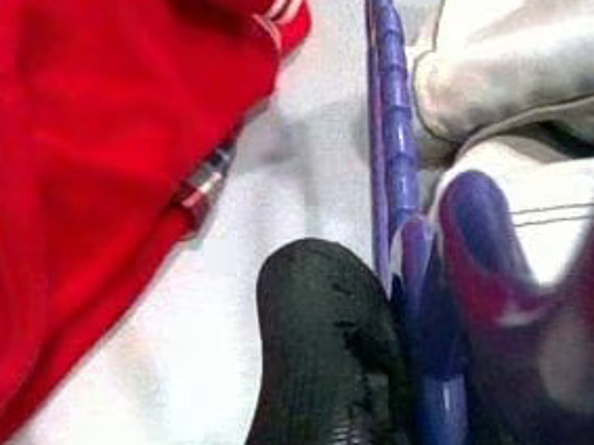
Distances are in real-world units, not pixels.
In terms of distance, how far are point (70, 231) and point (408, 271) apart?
173 mm

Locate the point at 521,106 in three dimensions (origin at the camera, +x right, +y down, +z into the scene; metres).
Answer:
(0.073, -0.038, 0.273)

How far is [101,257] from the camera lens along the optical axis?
250 mm

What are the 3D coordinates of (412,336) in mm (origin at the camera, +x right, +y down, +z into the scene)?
(11, 11, 79)

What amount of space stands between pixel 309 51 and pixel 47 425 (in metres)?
0.243

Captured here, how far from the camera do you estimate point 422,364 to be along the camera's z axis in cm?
7.6

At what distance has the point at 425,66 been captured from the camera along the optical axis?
31.2cm

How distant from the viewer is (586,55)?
262 millimetres

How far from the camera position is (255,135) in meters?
0.344

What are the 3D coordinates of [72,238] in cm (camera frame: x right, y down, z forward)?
(-6.3, 0.5, 24.4)

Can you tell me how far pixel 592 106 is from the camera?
0.261 meters

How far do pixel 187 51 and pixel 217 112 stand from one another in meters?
0.026

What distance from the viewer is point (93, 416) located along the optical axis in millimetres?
218

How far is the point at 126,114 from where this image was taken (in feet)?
0.940

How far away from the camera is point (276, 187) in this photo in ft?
1.028
